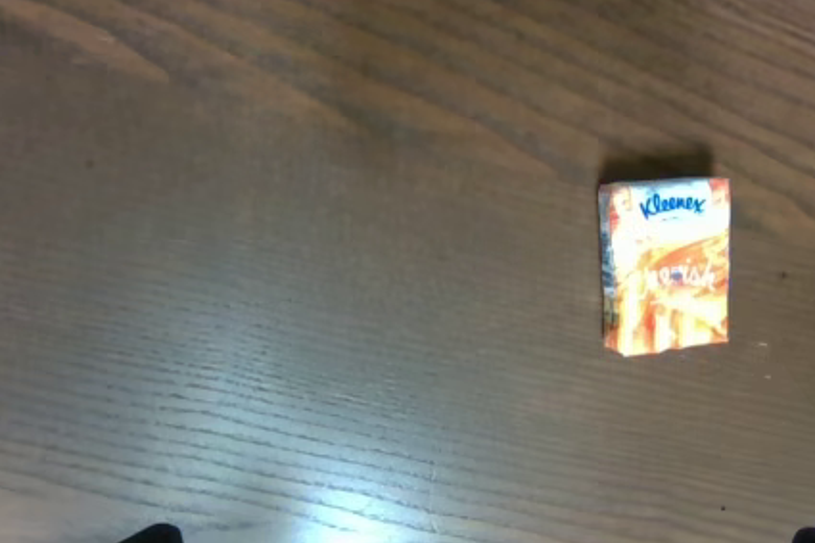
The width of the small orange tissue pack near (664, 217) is 5.7 cm.
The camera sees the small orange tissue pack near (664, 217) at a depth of 26.1 cm.
